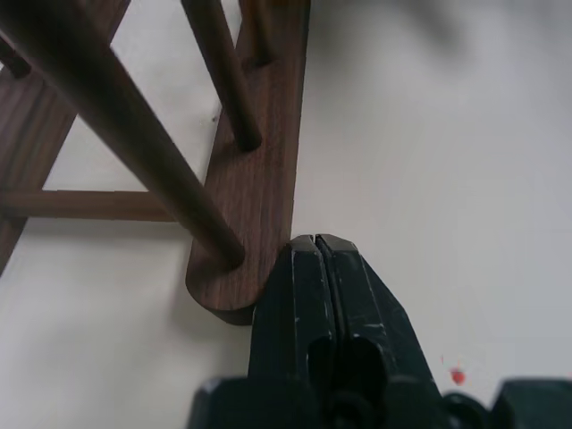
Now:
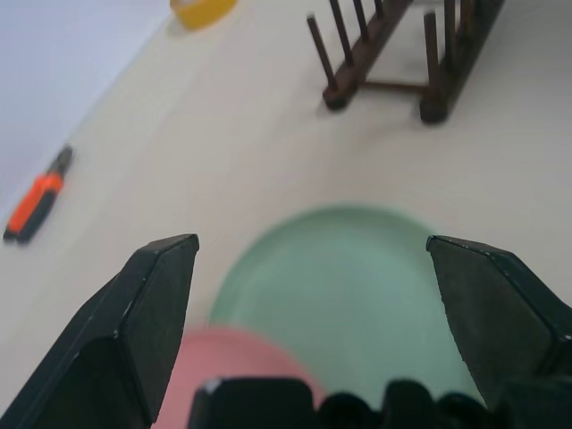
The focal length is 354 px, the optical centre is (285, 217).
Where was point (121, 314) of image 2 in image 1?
on the gripper
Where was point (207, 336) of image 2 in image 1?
out of view
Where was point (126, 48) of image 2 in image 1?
out of view
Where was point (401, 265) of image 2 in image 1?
out of view
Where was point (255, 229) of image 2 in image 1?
out of view
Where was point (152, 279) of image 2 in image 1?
on the gripper
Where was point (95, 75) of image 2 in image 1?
out of view
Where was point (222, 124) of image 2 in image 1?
out of view
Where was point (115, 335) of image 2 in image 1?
on the gripper
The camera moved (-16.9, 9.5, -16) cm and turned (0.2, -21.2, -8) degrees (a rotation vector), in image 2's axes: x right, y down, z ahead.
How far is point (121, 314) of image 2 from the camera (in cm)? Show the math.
In image 1: it moves with the camera, so can't triangulate
Estimated depth ≈ 6.2 cm
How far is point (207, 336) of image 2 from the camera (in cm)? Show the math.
In image 1: out of view, so can't triangulate
Estimated depth ≈ 25.4 cm
